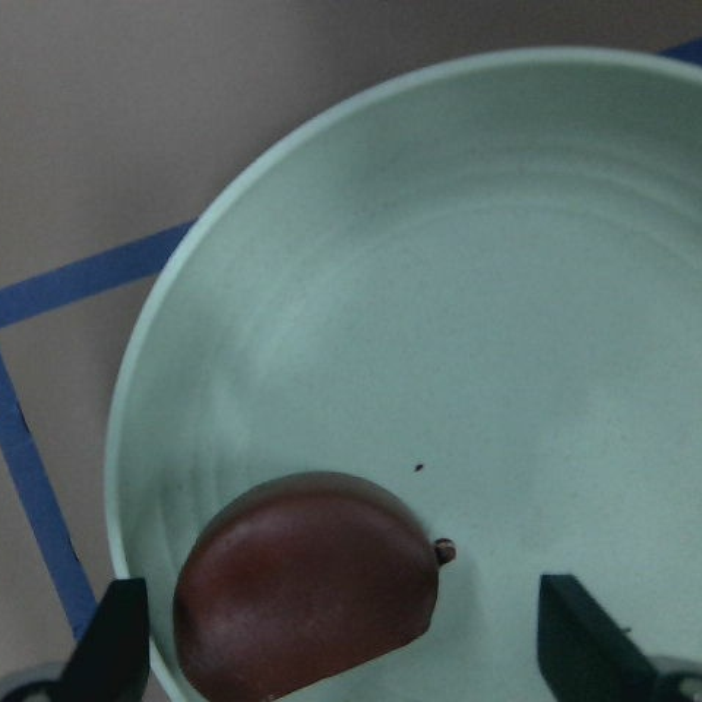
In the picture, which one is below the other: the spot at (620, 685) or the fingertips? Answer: The spot at (620, 685)
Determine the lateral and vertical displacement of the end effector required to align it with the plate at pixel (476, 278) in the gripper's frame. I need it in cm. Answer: Right: 3.5 centimetres, up: 7.5 centimetres
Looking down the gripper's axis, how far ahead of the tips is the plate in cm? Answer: 1.6 centimetres
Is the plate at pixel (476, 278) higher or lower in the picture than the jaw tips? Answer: Higher
